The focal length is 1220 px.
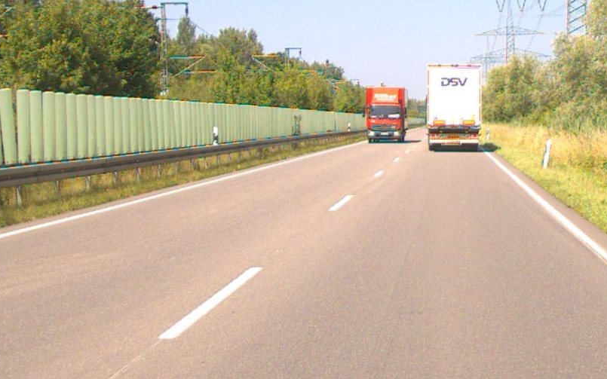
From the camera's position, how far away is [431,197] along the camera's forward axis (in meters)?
24.0

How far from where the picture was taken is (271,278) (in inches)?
476

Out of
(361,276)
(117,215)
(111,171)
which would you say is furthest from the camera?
(111,171)

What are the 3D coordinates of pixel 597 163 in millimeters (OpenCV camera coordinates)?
(8427, -695, 34329)

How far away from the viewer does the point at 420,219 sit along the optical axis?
18920 mm

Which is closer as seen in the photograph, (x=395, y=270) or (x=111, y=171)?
(x=395, y=270)

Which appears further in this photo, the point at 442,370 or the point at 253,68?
the point at 253,68

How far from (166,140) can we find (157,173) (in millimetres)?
1040

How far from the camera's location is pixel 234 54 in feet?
214

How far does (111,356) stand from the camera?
8248 mm

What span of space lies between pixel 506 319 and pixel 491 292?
150cm

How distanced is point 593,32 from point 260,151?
2365 centimetres

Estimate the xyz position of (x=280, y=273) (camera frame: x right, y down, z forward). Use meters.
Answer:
(-0.22, 0.80, 12.44)

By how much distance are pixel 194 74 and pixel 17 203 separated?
37.3m

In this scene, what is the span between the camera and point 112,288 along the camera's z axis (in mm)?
11552

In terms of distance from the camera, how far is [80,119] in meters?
25.0

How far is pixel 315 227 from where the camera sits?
57.7 feet

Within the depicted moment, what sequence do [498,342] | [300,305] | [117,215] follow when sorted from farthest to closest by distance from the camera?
[117,215] → [300,305] → [498,342]

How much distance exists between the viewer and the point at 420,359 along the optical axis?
26.0 ft

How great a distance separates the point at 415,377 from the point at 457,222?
1113 cm

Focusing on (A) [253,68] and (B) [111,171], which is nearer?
(B) [111,171]

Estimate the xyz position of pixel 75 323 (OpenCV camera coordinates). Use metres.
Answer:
(-1.70, 0.96, 9.68)

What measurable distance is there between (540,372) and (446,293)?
3.46 meters
